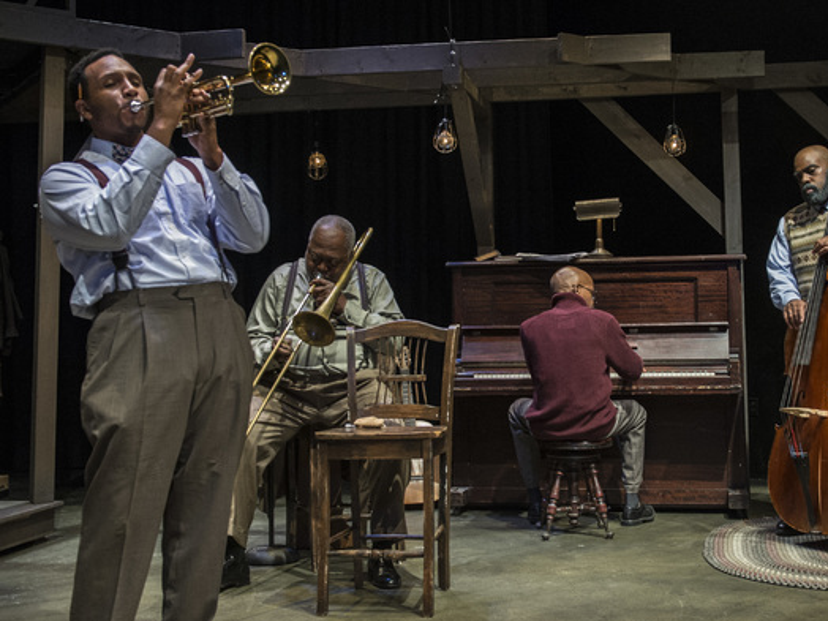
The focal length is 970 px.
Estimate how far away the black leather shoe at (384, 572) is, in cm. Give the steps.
Opposite edges: (367, 576), (400, 576)
Physical size across the view ≈ 13.3 cm
Size in the image = 400 - 367 = 33 px
Depth = focal length * physical size / size in the image = 970 * 13.3 / 33 = 390.9 cm
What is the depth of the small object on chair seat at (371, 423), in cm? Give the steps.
Opposite edges: (353, 422), (384, 422)
Physical size across the view ≈ 11.5 cm
Size in the image = 384 - 353 = 31 px
Depth = focal length * physical size / size in the image = 970 * 11.5 / 31 = 359.8 cm
